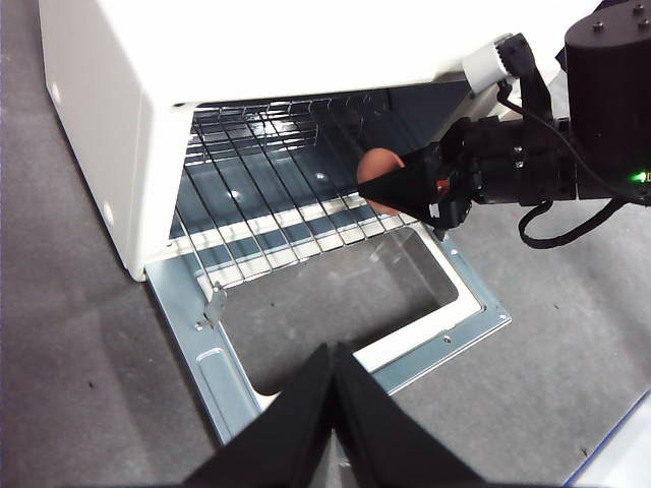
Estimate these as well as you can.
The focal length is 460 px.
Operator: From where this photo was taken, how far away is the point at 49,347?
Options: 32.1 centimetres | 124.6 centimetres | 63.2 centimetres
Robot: 32.1 centimetres
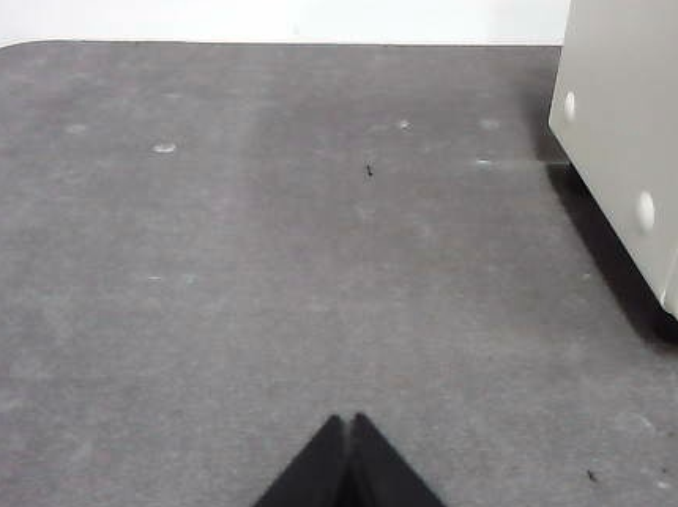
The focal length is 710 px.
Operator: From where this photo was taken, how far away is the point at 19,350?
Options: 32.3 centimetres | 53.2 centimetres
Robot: 32.3 centimetres
